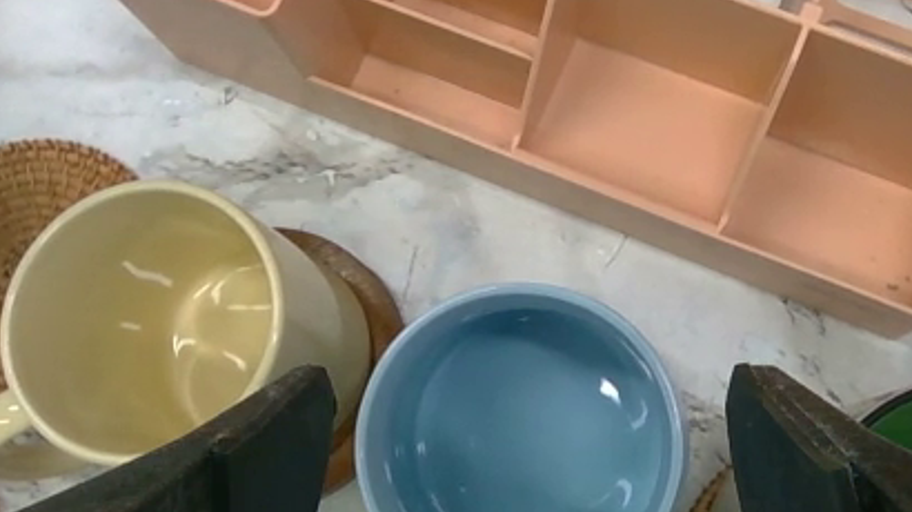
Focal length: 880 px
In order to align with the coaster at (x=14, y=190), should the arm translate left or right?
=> left
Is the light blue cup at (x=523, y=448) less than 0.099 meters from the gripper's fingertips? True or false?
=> false
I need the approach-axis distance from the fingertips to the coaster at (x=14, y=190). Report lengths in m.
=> 0.174 meters
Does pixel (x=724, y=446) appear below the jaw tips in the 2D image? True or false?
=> true
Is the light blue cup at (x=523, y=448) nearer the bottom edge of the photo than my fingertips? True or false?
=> true
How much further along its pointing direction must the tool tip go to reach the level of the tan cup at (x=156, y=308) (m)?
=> 0.107 meters
